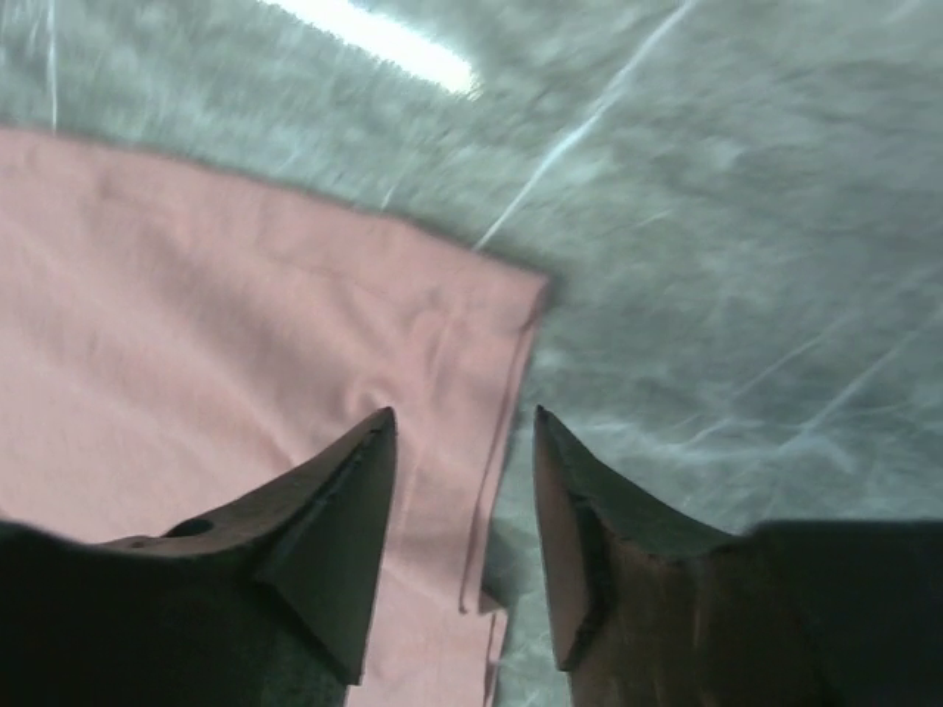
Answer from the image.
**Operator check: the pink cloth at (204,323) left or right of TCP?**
Left

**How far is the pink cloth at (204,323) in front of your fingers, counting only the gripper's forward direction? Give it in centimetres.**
6.1 cm

